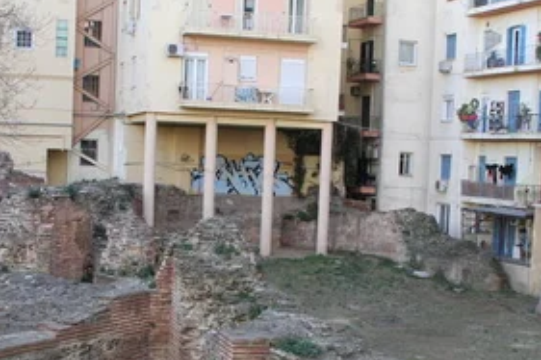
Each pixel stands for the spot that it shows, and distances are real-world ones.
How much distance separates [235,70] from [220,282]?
21.1 m

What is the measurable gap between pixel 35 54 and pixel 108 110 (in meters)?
3.58

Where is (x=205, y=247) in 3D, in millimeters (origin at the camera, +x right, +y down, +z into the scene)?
(-846, 870, 13006)

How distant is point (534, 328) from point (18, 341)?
1728cm

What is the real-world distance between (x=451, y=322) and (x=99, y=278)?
12148mm

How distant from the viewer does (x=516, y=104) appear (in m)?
34.6

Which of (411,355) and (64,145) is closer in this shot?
(411,355)

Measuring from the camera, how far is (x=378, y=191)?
38.6 metres

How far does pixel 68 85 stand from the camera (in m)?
35.6

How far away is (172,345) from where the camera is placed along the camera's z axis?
12.9 metres

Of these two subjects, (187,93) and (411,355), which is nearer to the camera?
(411,355)

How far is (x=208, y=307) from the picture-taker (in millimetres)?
12505

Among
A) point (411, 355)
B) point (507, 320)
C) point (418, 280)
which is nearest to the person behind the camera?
point (411, 355)

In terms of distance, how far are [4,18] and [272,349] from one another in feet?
82.4

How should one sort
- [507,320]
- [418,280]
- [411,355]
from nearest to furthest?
[411,355] → [507,320] → [418,280]

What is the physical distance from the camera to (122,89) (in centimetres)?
3573

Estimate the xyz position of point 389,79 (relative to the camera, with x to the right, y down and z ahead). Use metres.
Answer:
(4.43, -3.71, 38.47)

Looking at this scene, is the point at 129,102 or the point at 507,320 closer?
the point at 507,320

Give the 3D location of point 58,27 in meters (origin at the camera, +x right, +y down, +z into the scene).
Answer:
(-7.47, -5.36, 35.58)

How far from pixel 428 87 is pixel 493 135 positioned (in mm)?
4940

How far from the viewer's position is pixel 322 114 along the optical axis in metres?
33.9

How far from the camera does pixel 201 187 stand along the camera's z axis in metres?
36.7

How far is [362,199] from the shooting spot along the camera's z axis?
3986cm
